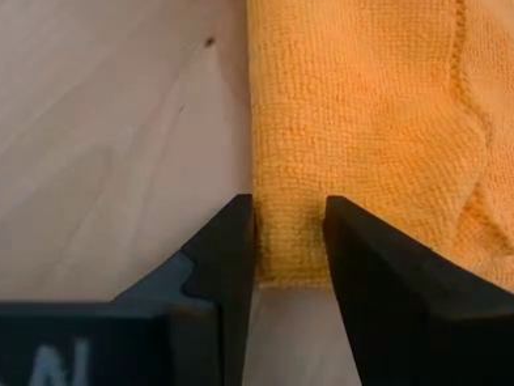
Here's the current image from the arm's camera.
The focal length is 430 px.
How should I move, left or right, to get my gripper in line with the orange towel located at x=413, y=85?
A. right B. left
A
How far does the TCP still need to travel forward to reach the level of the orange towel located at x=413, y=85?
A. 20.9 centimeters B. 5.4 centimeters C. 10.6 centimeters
B
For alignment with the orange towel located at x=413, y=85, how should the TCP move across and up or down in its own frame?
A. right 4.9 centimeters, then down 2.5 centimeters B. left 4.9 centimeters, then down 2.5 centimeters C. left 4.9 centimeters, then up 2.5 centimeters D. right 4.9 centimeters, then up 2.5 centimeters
D
